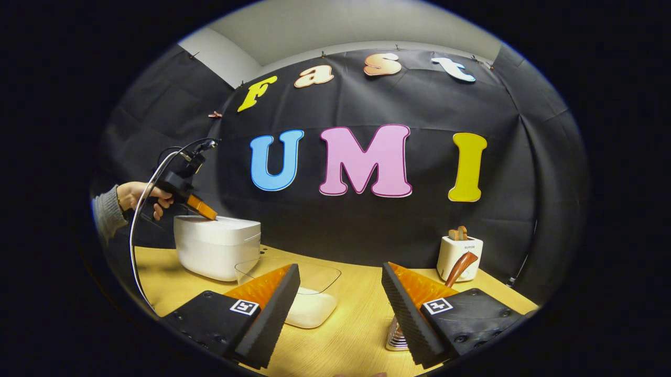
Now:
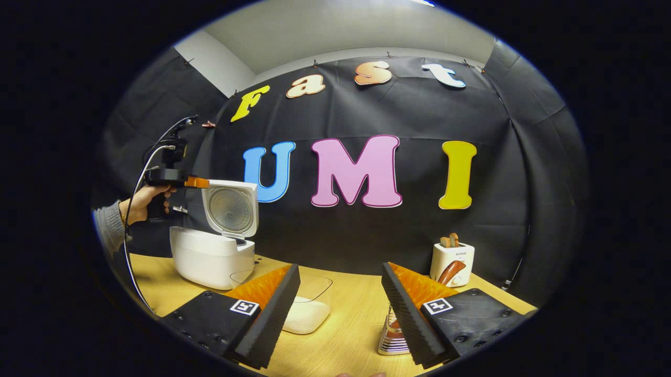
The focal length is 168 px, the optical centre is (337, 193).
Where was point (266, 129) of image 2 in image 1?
[273, 118]
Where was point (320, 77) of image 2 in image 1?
[328, 68]
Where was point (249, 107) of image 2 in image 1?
[256, 97]
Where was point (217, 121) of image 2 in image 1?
[224, 111]
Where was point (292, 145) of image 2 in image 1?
[301, 133]
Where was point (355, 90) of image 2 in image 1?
[364, 81]
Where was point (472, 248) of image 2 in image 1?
[480, 242]
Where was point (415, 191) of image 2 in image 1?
[425, 182]
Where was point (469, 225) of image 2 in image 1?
[477, 219]
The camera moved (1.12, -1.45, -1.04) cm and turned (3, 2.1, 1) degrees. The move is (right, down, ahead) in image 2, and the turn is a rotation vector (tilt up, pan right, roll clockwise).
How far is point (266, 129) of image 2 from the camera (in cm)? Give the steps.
In image 1: (273, 118)
Lens distortion: too large to triangulate
Depth by eye ≈ 76.3 cm
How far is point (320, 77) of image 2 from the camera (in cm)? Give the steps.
In image 1: (328, 68)
Lens distortion: too large to triangulate
Depth by eye ≈ 76.5 cm
